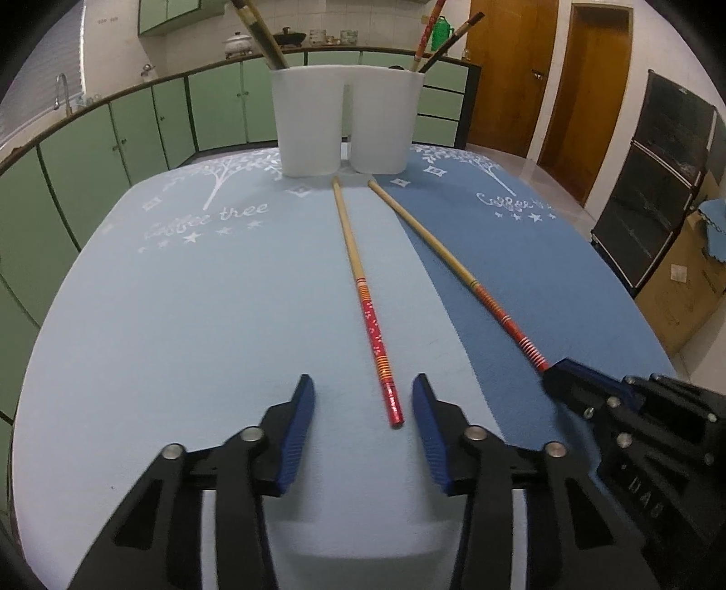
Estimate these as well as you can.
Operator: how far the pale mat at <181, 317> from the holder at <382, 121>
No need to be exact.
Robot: 25 centimetres
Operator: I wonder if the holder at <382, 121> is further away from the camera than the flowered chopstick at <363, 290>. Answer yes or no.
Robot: yes
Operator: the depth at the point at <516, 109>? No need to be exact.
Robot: 185 centimetres
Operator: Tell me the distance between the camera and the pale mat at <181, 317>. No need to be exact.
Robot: 15 centimetres
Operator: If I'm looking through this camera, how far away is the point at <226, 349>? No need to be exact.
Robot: 14 centimetres
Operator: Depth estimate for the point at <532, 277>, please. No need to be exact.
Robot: 19 centimetres
